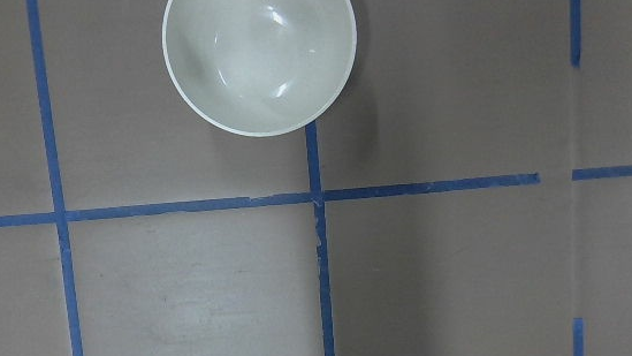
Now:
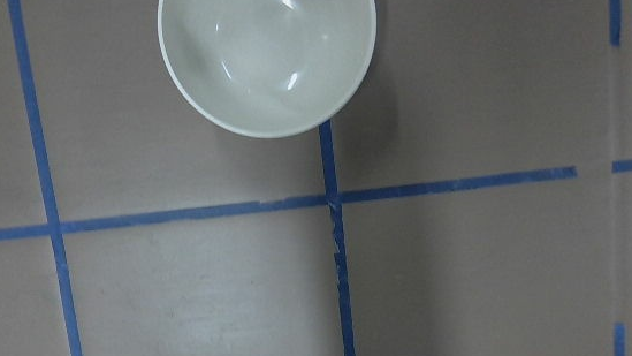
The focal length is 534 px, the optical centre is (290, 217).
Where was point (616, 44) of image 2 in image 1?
[576, 65]
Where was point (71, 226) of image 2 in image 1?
[76, 215]
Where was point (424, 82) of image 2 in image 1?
[401, 93]
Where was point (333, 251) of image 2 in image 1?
[315, 244]
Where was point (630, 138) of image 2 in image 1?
[587, 149]
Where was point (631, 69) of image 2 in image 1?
[588, 87]
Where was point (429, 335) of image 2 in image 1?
[402, 325]
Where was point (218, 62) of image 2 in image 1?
[215, 70]
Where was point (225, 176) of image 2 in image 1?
[218, 173]
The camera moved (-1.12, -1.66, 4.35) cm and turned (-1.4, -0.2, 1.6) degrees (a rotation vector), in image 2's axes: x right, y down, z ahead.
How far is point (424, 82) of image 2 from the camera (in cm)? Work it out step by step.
Match in image 1: (401, 93)
Lens distortion: small
With the camera's turn undone = (401, 93) rotated by (1.4, 0.2, -1.6) degrees = (400, 76)
Shift in x = 400 - 424 = -24 px
Pixels from centre = 400 - 290 = 110 px
Depth = (focal length * move right - pixels from centre * move ahead) / shift = (534 * (-1.12) - 110 * 4.35) / (-24) = (-598.08 - 478.5) / (-24) = -1076.58 / (-24) = 44.9 cm
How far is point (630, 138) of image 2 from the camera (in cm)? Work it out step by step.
Match in image 1: (587, 149)
Lens distortion: small
With the camera's turn undone = (587, 149) rotated by (1.4, 0.2, -1.6) degrees = (588, 127)
Shift in x = 588 - 630 = -42 px
Pixels from centre = 588 - 290 = 298 px
Depth = (focal length * move right - pixels from centre * move ahead) / shift = (534 * (-1.12) - 298 * 4.35) / (-42) = (-598.08 - 1296.3) / (-42) = -1894.38 / (-42) = 45.1 cm
